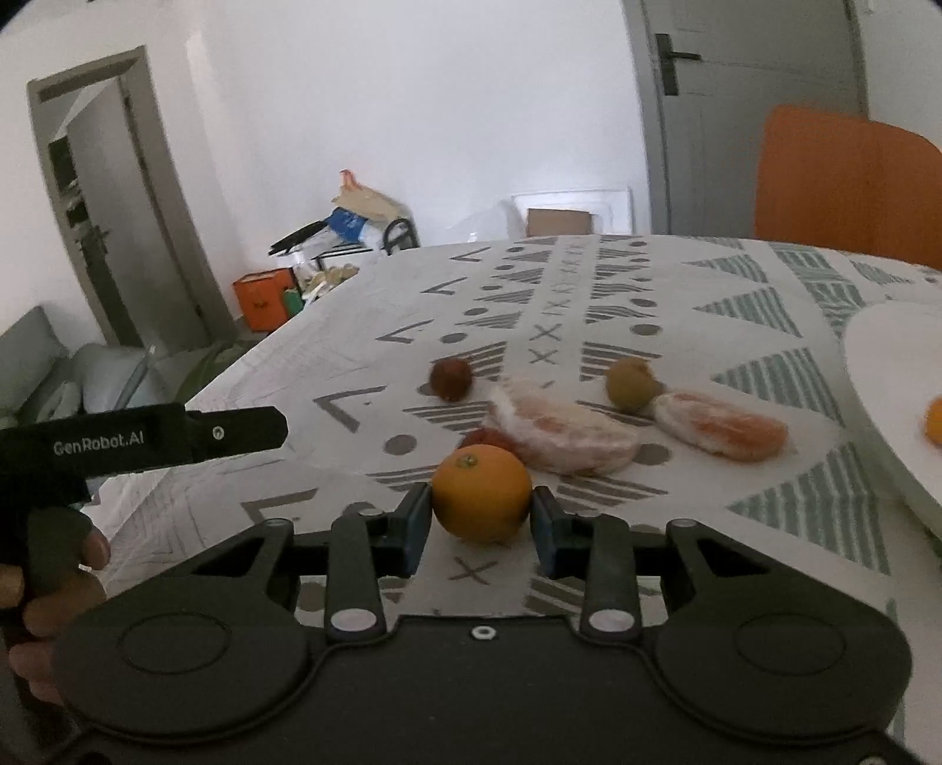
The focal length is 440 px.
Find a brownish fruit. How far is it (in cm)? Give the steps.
Position in the image: (453, 375)
Endpoints: (448, 401), (454, 358)
Size in pixels = √((454 - 448)² + (401 - 358)²) = 43 px
True size ≈ 2.4 cm
Depth = focal length × true size / size in pixels = 440 × 2.4 / 43 = 24.6 cm
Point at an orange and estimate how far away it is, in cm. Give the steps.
Position in the image: (482, 489)
Endpoints: (481, 444), (481, 542)
Size in pixels = 542 - 444 = 98 px
True size ≈ 3.0 cm
Depth = focal length × true size / size in pixels = 440 × 3.0 / 98 = 13.5 cm
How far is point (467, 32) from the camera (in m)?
1.216
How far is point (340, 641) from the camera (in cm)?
5.1
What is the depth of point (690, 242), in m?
0.377
